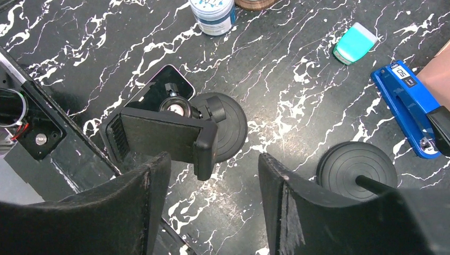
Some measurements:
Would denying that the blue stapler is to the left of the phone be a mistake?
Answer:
no
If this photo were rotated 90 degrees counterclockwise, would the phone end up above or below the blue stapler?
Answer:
below
